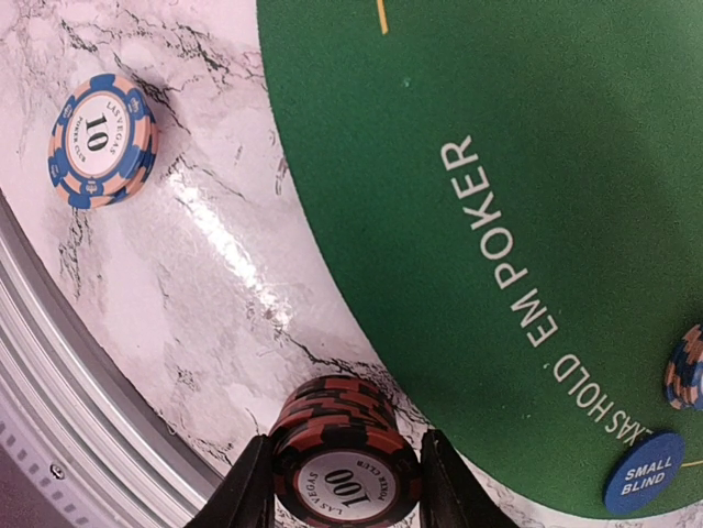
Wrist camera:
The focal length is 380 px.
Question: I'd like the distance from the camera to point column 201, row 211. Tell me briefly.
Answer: About 4.4 inches.

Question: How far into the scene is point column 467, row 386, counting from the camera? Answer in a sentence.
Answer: That's 4.6 inches.

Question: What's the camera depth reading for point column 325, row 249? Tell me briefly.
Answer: 4.4 inches, roughly.

